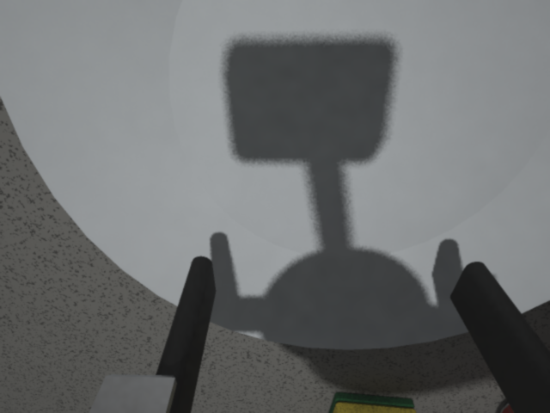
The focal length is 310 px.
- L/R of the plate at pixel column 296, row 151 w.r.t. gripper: Left.
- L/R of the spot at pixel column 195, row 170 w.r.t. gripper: Left.
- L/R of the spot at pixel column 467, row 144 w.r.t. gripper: Right.
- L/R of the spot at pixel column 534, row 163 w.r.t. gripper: Right.
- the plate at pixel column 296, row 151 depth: 128mm.
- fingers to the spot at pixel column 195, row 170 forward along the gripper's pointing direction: 31mm.
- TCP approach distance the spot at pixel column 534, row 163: 25mm.
